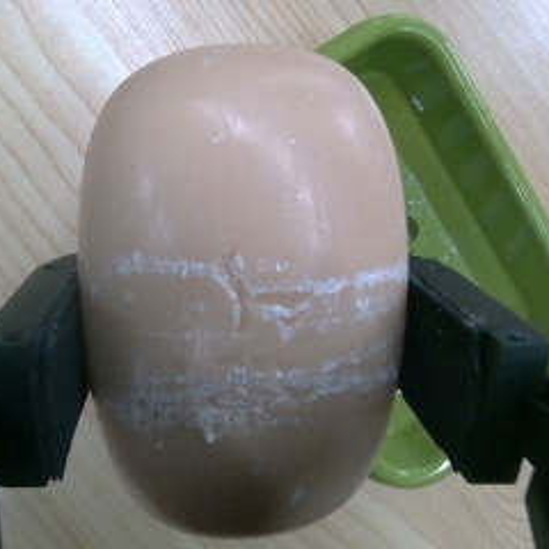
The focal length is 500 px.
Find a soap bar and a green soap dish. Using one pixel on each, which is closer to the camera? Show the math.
Soap bar: pixel (243, 236), depth: about 7.1 cm
Green soap dish: pixel (481, 227), depth: about 17.3 cm
Compare the depths: 7.1 < 17.3
Closer to the camera: soap bar
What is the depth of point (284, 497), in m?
0.081
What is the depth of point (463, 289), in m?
0.083
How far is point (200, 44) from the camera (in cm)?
17.4
